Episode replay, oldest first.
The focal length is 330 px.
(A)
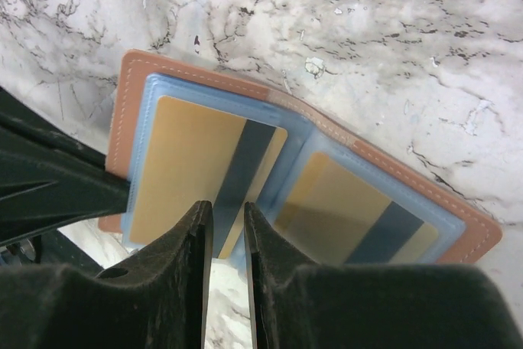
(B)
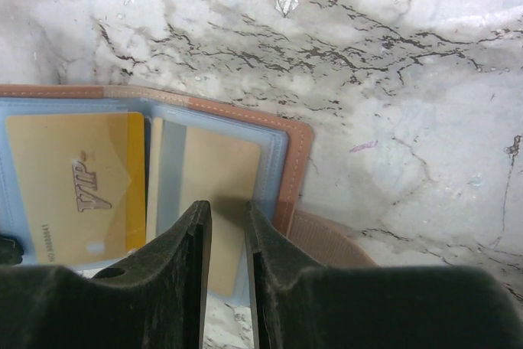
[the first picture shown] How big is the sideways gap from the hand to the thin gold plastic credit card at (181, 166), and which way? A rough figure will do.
left by 0.02 meters
